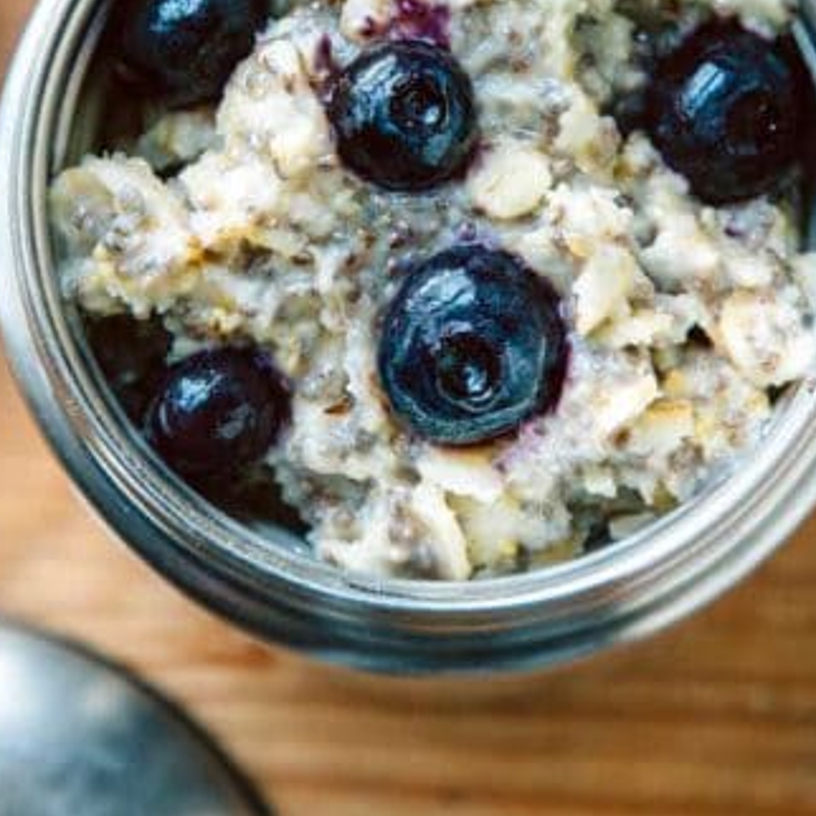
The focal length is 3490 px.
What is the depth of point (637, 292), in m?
0.281
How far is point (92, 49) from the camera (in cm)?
29.2
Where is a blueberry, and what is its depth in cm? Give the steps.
Location: (472, 345)
Opposite edges: (429, 439), (513, 257)
Size in pixels = sqrt((513 - 429)**2 + (439 - 257)**2) = 200 px
Actual size ~ 1.6 cm
Distance from the camera = focal length * actual size / size in pixels = 3490 * 1.6 / 200 = 27.9 cm
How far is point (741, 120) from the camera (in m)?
0.285
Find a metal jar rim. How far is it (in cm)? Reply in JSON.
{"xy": [487, 601], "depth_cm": 27.9}
